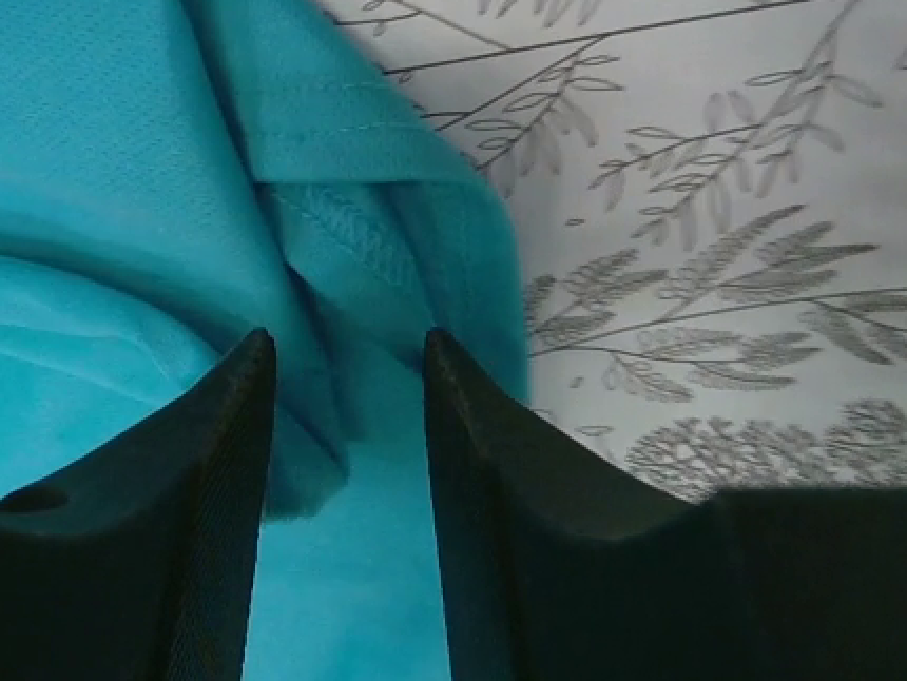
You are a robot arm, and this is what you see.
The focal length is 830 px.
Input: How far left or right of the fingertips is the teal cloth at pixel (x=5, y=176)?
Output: 0.067 m to the left
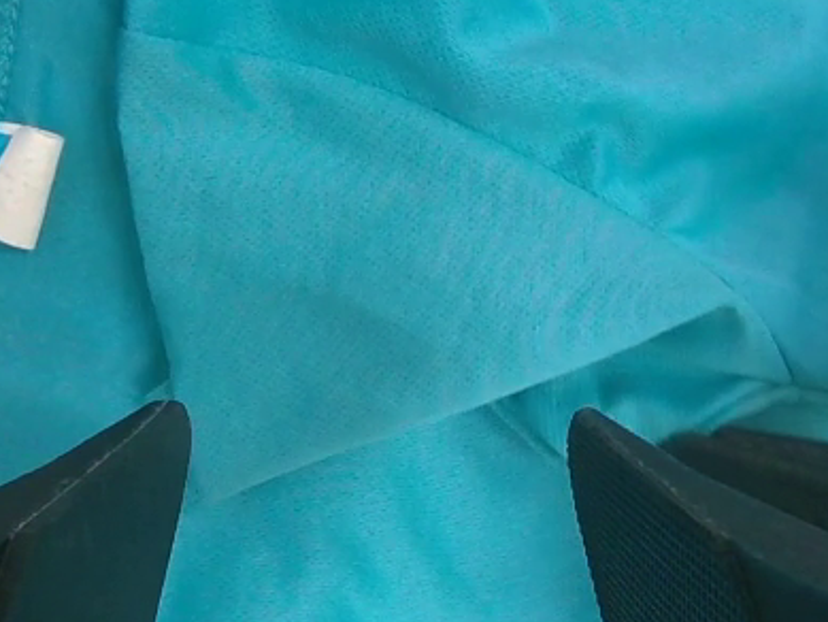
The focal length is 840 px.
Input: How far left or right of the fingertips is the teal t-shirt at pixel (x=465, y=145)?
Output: 0.020 m to the right
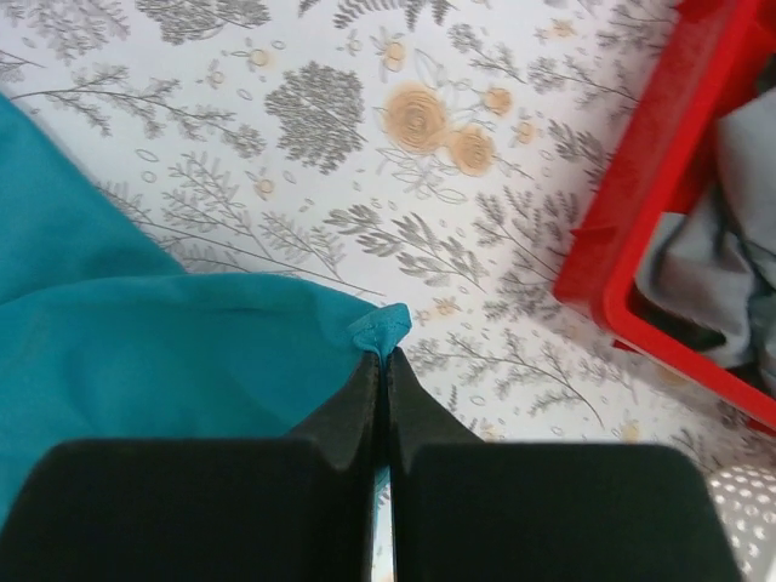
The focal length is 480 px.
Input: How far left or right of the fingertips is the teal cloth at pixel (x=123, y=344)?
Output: 0.128 m to the left
